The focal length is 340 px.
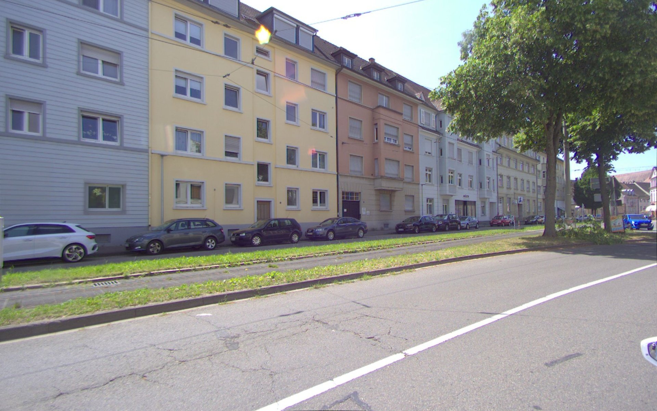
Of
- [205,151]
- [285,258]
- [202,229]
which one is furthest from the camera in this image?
[205,151]

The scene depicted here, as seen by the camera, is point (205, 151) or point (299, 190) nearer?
point (205, 151)

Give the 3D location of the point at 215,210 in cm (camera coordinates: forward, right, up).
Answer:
(2058, -708, -15)

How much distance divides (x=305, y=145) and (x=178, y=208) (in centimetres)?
1055

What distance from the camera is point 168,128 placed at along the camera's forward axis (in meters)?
18.7

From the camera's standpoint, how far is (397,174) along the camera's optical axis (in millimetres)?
32867

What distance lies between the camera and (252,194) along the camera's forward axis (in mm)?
22534

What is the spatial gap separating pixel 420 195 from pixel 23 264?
34.2 m

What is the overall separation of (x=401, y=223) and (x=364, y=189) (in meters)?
4.77

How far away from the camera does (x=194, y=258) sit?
9.66 meters

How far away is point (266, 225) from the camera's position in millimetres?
18045

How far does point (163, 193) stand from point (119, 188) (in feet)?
7.00

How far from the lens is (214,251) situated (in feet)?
34.5

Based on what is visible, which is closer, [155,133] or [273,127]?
[155,133]

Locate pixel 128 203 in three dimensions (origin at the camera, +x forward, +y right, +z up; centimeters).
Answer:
(1725, -1039, 24)

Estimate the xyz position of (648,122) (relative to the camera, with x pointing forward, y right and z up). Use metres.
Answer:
(18.09, 17.05, 4.43)

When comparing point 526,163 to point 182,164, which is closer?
point 182,164

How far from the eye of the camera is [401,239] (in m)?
16.4

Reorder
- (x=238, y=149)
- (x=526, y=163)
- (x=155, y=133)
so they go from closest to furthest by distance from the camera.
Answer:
(x=155, y=133) → (x=238, y=149) → (x=526, y=163)

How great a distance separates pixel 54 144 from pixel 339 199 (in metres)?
18.7

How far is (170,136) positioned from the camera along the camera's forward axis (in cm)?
1876

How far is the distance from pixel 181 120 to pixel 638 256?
21287 mm

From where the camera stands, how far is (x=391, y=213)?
110ft
